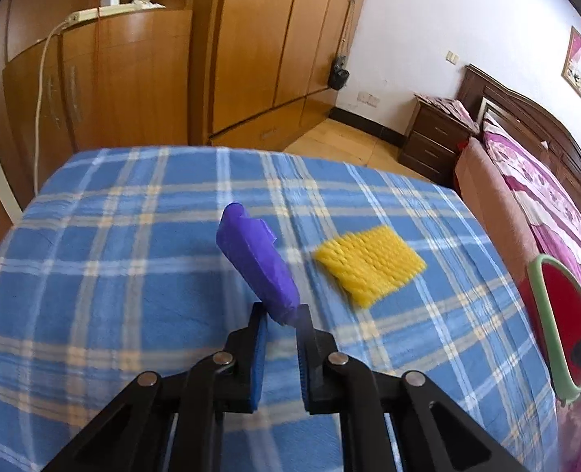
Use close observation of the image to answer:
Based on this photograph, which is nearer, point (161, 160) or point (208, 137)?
point (161, 160)

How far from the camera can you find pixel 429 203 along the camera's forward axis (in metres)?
0.287

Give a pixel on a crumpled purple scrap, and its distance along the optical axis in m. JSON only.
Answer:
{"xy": [255, 258], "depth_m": 0.113}

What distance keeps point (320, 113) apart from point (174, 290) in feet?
6.084

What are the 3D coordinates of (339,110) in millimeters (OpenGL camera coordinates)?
(423, 1083, -1934)

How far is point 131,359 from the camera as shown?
10.6 cm

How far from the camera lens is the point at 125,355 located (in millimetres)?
107

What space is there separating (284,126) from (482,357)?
1.258 meters

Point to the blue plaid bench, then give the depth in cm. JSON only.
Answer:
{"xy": [133, 262], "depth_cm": 14.8}

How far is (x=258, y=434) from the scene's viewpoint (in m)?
0.097

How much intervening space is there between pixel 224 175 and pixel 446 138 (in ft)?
5.751

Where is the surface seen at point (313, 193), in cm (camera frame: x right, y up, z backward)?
(2.2, 4.2, -24.2)

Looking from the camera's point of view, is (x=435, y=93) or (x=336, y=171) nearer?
(x=336, y=171)

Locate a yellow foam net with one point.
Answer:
(371, 264)

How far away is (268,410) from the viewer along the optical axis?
0.107 meters

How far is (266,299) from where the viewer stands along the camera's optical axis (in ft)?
0.359

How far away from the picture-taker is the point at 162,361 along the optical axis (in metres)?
0.112

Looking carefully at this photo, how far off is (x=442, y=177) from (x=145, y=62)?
6.146ft

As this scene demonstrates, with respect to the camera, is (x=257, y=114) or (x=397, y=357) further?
(x=257, y=114)

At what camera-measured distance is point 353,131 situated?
6.306 feet
